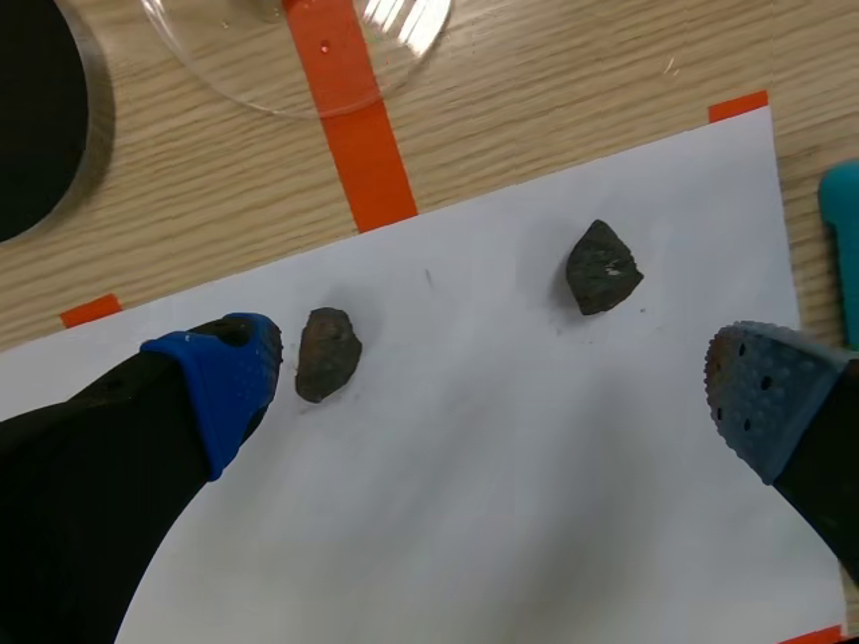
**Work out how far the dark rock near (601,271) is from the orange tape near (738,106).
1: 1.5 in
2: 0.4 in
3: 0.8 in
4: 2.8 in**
4

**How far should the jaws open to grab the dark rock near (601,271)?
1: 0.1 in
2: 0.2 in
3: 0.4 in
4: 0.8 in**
4

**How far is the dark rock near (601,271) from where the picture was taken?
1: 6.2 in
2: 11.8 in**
1

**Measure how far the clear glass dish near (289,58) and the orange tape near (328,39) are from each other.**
0.5 in

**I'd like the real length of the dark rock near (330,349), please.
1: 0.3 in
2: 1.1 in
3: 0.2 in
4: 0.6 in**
2

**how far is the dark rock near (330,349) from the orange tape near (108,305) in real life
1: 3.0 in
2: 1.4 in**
1

